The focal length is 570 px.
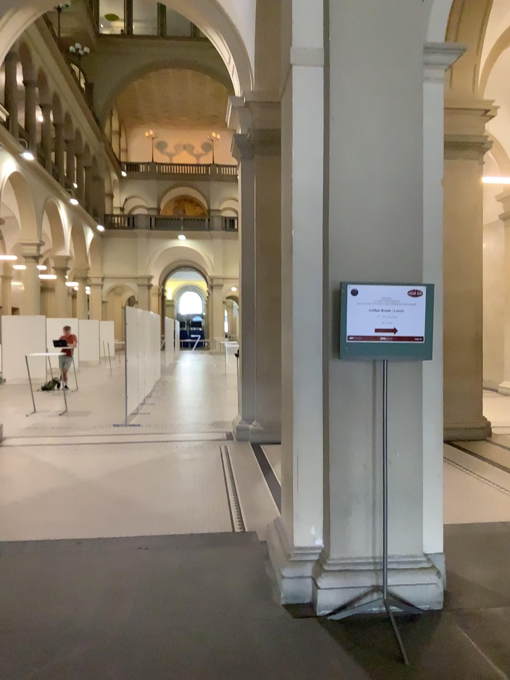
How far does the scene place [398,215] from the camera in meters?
3.26

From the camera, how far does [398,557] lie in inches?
128

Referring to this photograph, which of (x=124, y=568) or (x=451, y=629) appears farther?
(x=124, y=568)

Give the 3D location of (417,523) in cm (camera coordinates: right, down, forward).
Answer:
(96, 112, 336)

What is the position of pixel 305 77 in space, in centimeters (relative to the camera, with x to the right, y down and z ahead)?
(30, -149, 333)

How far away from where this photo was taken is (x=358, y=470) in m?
3.22

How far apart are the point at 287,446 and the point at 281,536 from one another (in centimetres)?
56

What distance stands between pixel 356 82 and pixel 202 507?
3361 millimetres

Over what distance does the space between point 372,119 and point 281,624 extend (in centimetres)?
281

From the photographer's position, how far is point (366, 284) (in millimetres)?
3164

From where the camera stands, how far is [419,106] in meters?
3.32

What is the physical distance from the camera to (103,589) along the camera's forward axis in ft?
11.1

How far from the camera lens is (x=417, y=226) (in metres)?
3.33

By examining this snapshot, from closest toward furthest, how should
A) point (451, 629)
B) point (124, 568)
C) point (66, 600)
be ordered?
point (451, 629) → point (66, 600) → point (124, 568)

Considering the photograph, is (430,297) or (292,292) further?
(292,292)

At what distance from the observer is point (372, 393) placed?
3160 millimetres

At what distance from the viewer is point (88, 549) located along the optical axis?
397cm

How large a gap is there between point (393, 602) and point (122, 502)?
2452mm

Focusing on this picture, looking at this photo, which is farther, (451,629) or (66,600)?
(66,600)

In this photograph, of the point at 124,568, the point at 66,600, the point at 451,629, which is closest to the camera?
the point at 451,629

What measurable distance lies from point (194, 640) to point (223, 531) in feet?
4.77

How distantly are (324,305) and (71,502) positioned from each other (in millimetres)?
2848

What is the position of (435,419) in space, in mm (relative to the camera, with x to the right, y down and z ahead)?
(1091, 523, 3418)
